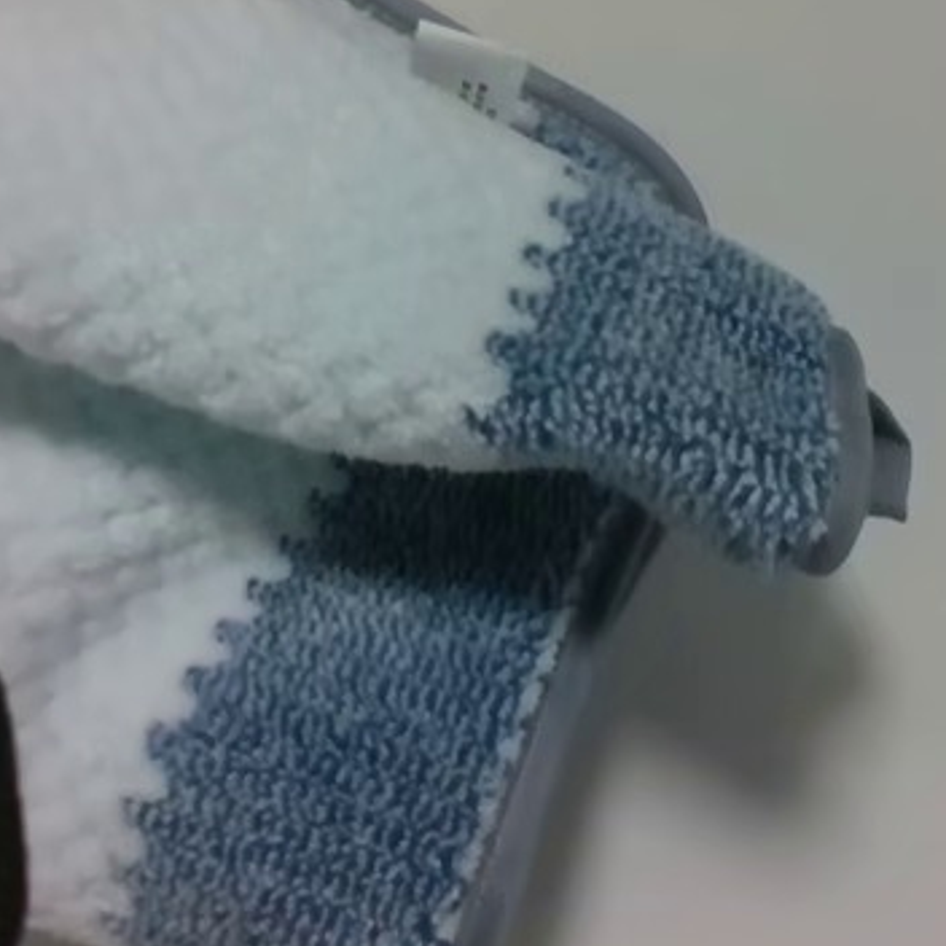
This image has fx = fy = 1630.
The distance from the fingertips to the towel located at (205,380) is 0.11 m.
